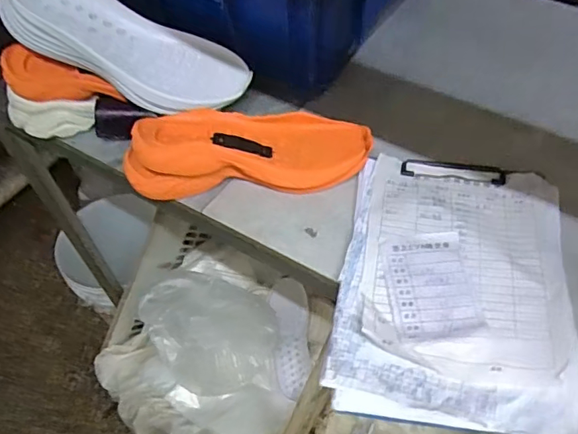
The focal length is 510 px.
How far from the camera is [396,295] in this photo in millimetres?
482

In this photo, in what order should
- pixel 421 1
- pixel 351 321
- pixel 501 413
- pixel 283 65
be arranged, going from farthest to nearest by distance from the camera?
pixel 421 1
pixel 283 65
pixel 351 321
pixel 501 413

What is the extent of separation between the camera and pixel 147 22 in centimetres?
68.1

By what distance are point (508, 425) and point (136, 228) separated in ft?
4.173

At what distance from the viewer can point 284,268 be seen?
21.44 inches

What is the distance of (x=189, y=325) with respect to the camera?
104.5cm

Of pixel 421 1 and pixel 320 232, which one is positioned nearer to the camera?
pixel 320 232

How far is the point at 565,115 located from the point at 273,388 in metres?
0.804

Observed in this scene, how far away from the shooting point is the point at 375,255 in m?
0.515

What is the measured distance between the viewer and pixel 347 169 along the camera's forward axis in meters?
0.593

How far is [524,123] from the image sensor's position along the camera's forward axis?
66.6 centimetres

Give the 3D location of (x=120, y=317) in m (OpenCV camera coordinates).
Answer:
(-0.385, 0.232, 1.183)

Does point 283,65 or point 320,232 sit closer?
point 320,232

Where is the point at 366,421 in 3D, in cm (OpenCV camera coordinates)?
(19.3, 51.0, 123.6)

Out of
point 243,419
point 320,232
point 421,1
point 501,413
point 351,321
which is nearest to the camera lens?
point 501,413

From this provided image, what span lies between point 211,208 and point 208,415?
64.3 centimetres

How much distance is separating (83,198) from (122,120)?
1.488 meters

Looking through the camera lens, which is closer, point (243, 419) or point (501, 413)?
point (501, 413)

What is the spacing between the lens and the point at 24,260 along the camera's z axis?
1.907 metres

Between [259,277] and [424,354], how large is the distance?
84.6cm

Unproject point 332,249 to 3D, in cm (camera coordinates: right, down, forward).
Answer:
(4.7, 3.5, 55.0)

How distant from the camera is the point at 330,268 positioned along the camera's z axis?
0.533 m

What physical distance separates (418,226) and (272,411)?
2.383ft
